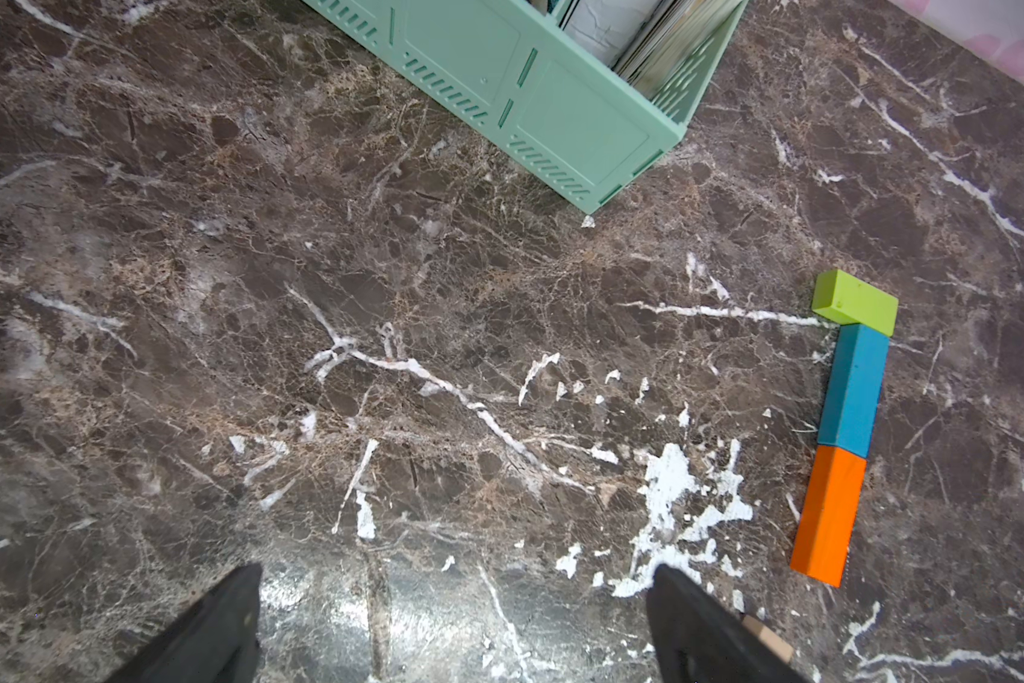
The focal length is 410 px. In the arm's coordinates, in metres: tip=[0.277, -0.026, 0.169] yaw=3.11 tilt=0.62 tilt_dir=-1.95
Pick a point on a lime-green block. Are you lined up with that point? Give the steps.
Lime-green block: pixel (848, 299)
Spot straight below the gripper: (394, 478)
Gap right in the picture ≈ 0.334 m
Gap up in the picture ≈ 0.115 m
Picture right, in the arm's axes = (cos(yaw), sin(yaw)) = (cos(3.11), sin(3.11)) = (-1.000, 0.032)
Picture up, in the arm's axes = (-sin(yaw), cos(yaw)) = (-0.032, -1.000)
Move = gap right · picture right + gap up · picture up = 0.334 · (-1.000, 0.032) + 0.115 · (-0.032, -1.000) = (-0.338, -0.104) m
Target = tip + move = (0.277, -0.026) + (-0.338, -0.104) = (-0.061, -0.130) m
Length of the move = √((-0.338)² + (-0.104)²) = 0.354 m
Lined up (within 0.02 m)? 0.354 ≥ 0.02, so no
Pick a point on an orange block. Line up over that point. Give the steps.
Orange block: pixel (839, 468)
Spot straight below the gripper: (394, 478)
Gap right in the picture ≈ 0.316 m
Gap up in the picture ≈ -0.001 m
Picture right, in the arm's axes = (cos(yaw), sin(yaw)) = (cos(3.11), sin(3.11)) = (-1.000, 0.032)
Picture up, in the arm's axes = (-sin(yaw), cos(yaw)) = (-0.032, -1.000)
Move = gap right · picture right + gap up · picture up = 0.316 · (-1.000, 0.032) + (-0.001) · (-0.032, -1.000) = (-0.316, 0.011) m
Target = tip + move = (0.277, -0.026) + (-0.316, 0.011) = (-0.039, -0.015) m
Length of the move = √((-0.316)² + 0.011²) = 0.316 m
Lined up before the move (within 0.02 m)? 0.316 ≥ 0.02, so no
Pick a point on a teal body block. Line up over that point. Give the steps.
Teal body block: pixel (860, 355)
Spot straight below the gripper: (394, 478)
Gap right in the picture ≈ 0.342 m
Gap up in the picture ≈ 0.076 m
Picture right, in the arm's axes = (cos(yaw), sin(yaw)) = (cos(3.11), sin(3.11)) = (-1.000, 0.032)
Picture up, in the arm's axes = (-sin(yaw), cos(yaw)) = (-0.032, -1.000)
Move = gap right · picture right + gap up · picture up = 0.342 · (-1.000, 0.032) + 0.076 · (-0.032, -1.000) = (-0.344, -0.065) m
Target = tip + move = (0.277, -0.026) + (-0.344, -0.065) = (-0.067, -0.091) m
Length of the move = √((-0.344)² + (-0.065)²) = 0.350 m
Lined up before the move (within 0.02 m)? 0.350 ≥ 0.02, so no
